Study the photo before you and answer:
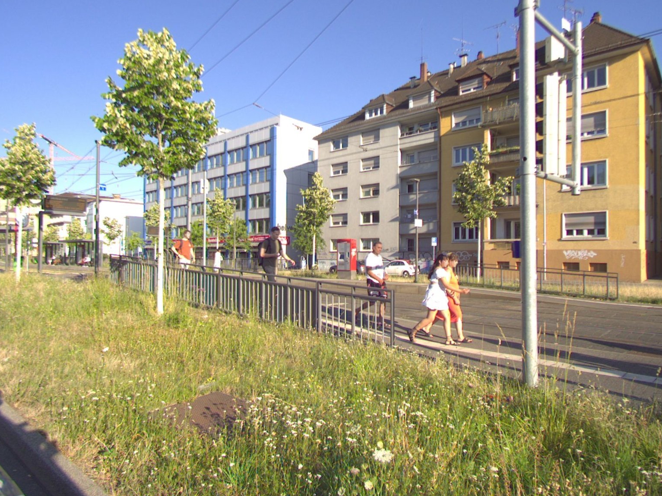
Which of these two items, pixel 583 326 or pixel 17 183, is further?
pixel 17 183

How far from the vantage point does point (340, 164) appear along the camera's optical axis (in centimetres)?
4737

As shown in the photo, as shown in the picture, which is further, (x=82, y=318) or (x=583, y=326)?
(x=583, y=326)

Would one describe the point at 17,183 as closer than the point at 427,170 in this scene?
Yes

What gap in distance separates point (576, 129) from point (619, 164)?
1078 inches

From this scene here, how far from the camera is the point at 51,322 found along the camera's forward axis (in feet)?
26.0

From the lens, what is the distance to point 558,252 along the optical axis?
101 feet

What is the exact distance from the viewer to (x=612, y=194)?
2869cm

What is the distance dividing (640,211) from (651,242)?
5862mm

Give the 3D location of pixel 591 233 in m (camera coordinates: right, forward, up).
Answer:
(20.27, 33.93, 1.14)

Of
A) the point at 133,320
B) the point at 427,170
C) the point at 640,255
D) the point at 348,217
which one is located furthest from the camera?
the point at 348,217

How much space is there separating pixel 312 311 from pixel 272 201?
48.5m

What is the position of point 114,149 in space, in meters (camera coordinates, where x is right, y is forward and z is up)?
(-3.59, 7.07, 1.58)

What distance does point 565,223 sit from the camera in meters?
30.6

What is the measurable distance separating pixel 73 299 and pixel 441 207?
33467 millimetres

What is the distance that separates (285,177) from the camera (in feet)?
184

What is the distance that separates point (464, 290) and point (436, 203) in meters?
34.4

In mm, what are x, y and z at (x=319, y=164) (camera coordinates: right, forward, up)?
(-1366, 49546, 9374)

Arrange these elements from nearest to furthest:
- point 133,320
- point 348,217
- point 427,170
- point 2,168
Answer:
point 133,320
point 2,168
point 427,170
point 348,217

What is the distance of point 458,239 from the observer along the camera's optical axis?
1514 inches

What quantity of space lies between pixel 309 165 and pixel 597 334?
176ft

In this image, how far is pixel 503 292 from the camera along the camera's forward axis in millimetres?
15763

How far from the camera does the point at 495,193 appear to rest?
743 inches
